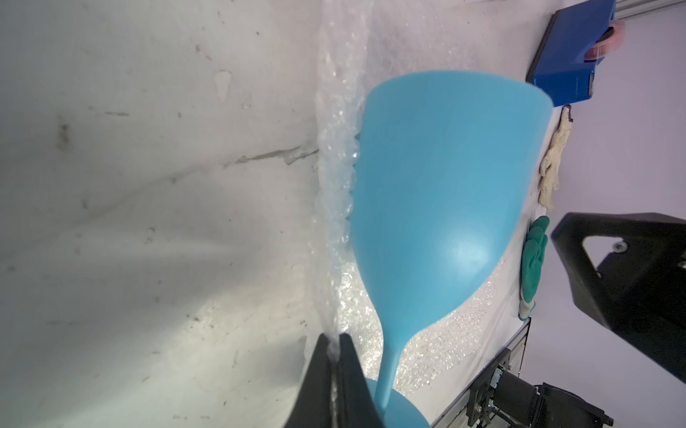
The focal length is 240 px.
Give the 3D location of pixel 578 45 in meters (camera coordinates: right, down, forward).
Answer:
(0.319, -0.207, 0.319)

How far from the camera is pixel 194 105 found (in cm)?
9.0

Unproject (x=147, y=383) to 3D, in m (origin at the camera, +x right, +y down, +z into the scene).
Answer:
(-0.075, 0.064, 0.094)

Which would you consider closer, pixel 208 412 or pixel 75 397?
pixel 75 397

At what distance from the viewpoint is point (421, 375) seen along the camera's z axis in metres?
0.248

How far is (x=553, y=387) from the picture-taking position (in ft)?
1.370

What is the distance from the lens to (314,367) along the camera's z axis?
7.3 cm

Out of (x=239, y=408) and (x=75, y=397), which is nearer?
(x=75, y=397)

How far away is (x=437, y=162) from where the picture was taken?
71 millimetres

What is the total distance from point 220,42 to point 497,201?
0.112m

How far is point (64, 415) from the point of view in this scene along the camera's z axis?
0.080m

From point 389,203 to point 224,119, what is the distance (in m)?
0.073

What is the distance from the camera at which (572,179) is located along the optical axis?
2.020 feet

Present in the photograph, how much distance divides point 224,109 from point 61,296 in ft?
0.259

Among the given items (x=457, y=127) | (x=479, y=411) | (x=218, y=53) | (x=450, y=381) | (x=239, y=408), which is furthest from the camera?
(x=479, y=411)

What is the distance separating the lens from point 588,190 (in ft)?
1.949

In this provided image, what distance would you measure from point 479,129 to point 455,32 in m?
0.179

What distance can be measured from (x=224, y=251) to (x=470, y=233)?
9.6 cm

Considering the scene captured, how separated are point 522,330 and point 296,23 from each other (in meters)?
0.775

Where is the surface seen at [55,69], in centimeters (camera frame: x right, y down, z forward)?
(-8.1, -3.8, 6.9)

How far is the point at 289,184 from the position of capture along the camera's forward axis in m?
0.120

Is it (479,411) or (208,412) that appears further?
(479,411)

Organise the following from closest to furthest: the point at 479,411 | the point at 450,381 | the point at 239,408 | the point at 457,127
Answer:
the point at 457,127 → the point at 239,408 → the point at 450,381 → the point at 479,411
